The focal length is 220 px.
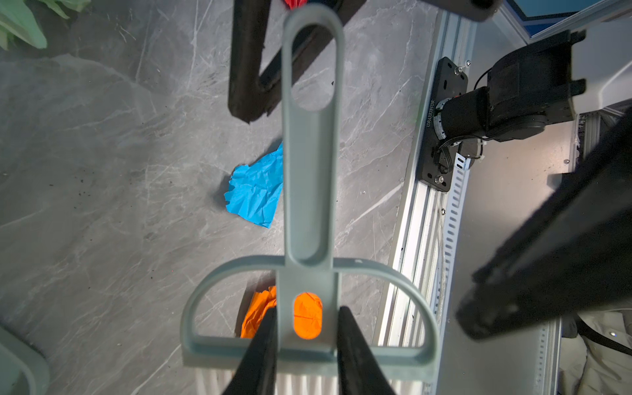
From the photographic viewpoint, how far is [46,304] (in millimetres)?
164

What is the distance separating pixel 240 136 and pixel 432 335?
21.1 cm

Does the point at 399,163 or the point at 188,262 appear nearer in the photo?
the point at 188,262

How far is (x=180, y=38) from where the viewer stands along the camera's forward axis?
0.677ft

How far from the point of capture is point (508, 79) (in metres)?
0.249

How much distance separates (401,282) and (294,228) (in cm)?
4.4

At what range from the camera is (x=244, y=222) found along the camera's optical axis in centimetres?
22.6

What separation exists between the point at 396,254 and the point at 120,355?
31.1cm

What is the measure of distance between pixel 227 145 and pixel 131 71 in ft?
0.311

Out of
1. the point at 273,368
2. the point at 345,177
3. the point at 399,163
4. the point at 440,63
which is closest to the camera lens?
the point at 273,368

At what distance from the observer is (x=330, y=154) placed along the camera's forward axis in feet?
0.238

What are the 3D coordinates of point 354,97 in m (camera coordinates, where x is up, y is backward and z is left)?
(0.117, -0.289, -0.060)

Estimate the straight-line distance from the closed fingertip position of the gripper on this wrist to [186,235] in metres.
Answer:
0.157

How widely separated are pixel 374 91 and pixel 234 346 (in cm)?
30.9

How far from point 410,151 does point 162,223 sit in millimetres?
325

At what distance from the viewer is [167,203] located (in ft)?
0.651

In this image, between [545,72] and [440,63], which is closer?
[545,72]

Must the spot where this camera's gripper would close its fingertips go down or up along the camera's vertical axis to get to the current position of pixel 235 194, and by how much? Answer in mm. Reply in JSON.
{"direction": "up", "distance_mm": 50}

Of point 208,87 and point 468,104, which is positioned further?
point 468,104

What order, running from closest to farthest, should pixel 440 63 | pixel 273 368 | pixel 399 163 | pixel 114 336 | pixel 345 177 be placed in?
pixel 273 368
pixel 114 336
pixel 345 177
pixel 399 163
pixel 440 63

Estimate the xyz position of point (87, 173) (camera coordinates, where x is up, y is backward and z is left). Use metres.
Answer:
(0.015, -0.176, 0.175)

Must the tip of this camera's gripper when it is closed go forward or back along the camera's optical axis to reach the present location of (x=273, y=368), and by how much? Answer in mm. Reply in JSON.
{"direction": "back", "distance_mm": 22}

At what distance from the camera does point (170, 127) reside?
0.659 feet

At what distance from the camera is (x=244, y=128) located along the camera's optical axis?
0.229m

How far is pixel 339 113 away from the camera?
0.226ft

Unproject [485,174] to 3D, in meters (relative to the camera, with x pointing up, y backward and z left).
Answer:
(0.033, -0.410, -0.329)

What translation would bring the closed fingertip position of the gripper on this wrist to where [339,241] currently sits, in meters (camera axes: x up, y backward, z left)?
(-0.005, -0.179, -0.040)
